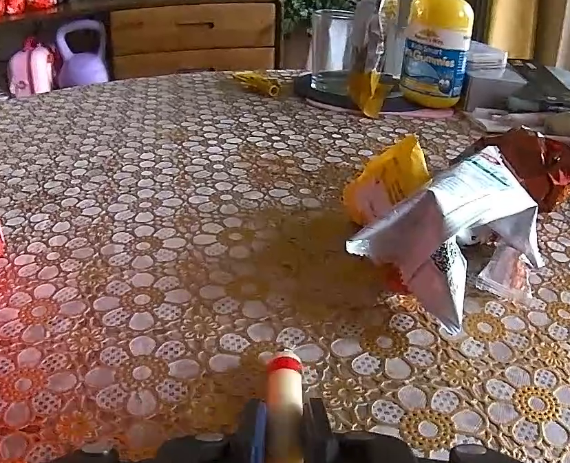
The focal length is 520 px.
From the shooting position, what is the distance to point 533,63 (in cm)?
50.6

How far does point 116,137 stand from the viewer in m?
0.393

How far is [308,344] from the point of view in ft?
0.659

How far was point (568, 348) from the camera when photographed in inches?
7.90

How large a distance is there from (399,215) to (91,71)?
4.953ft

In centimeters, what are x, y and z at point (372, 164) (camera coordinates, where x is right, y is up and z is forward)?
(4.6, 3.6, 26.9)

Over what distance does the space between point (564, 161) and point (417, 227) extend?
5.54 inches

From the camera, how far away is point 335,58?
1.585 feet

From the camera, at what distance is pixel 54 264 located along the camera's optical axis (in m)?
0.243

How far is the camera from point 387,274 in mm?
243

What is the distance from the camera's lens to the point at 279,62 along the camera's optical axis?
1.566 m

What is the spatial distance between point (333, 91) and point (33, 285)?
1.150 feet

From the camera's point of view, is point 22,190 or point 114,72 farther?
point 114,72

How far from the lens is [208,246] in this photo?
260 millimetres

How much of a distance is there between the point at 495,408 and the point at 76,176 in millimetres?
291

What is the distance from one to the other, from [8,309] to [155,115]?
0.263m

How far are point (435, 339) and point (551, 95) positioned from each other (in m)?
0.381

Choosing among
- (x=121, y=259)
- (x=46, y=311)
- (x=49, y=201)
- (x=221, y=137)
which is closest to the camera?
(x=46, y=311)

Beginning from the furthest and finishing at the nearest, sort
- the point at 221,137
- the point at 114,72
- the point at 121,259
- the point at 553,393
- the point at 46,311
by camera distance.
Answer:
the point at 114,72
the point at 221,137
the point at 121,259
the point at 46,311
the point at 553,393

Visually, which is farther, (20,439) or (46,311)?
(46,311)

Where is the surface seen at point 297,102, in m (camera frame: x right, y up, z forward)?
(0.011, 0.121, 0.473)

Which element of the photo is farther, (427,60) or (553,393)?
(427,60)

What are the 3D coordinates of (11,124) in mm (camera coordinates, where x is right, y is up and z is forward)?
(-259, 108, 435)
